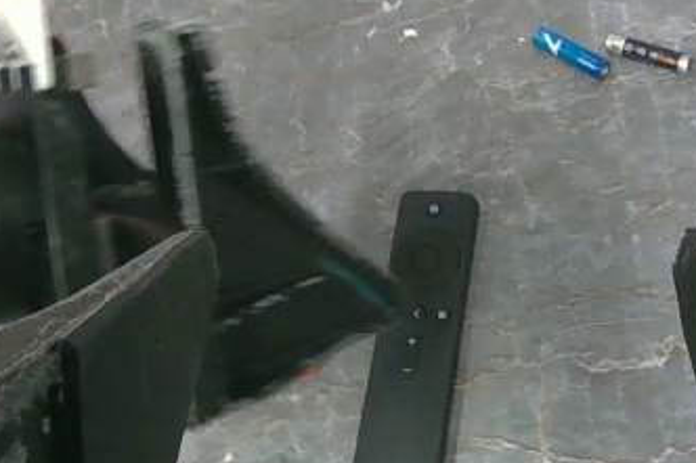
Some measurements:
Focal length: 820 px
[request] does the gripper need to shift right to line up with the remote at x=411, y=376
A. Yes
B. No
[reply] B.
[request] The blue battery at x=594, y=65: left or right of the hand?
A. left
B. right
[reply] B.
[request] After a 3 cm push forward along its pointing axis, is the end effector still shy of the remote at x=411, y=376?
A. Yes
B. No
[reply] A.
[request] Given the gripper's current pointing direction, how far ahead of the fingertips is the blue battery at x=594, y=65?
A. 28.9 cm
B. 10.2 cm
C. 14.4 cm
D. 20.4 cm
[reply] D.
